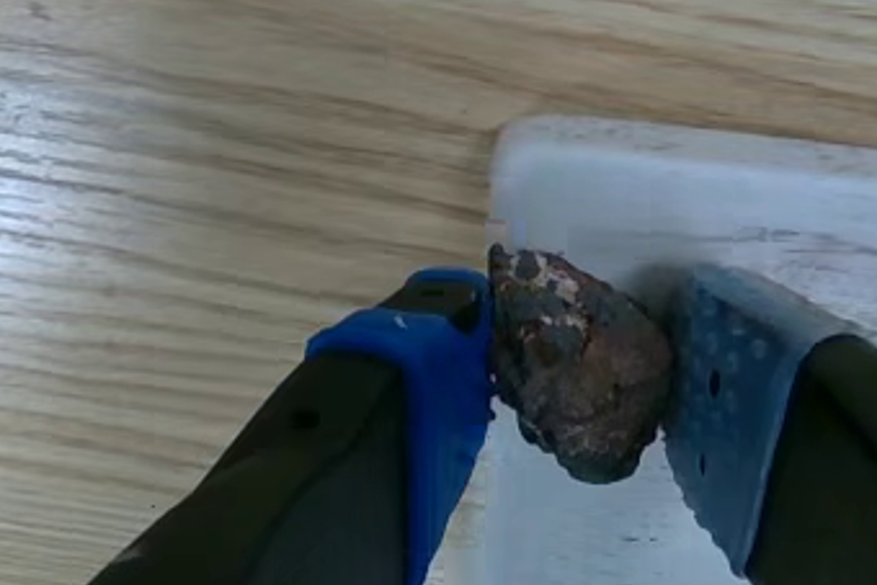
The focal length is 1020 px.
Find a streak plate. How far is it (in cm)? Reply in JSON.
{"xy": [849, 238], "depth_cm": 11.0}
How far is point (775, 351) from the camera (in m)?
0.11
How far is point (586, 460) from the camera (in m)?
0.13
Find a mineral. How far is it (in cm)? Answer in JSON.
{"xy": [568, 354], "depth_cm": 12.8}
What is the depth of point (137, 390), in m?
0.15
